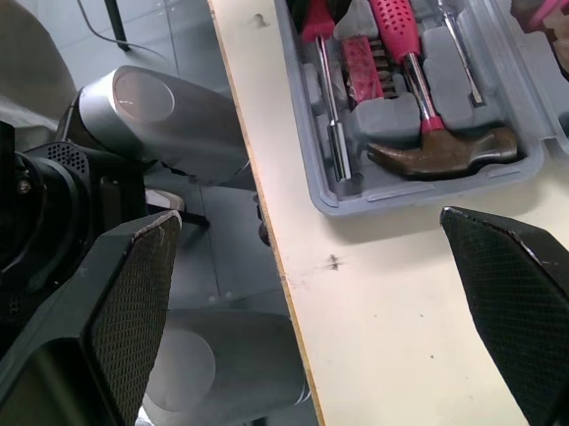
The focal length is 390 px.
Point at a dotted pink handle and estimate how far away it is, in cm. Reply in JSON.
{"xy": [390, 4], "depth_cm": 23.8}
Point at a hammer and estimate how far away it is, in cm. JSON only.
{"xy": [445, 156], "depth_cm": 20.2}
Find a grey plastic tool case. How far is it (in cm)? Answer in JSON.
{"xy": [528, 96], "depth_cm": 20.4}
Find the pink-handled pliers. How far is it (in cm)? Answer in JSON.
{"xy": [535, 1], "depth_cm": 22.1}
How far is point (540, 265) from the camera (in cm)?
6.7
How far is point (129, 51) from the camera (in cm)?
129.3
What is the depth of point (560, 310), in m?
0.061
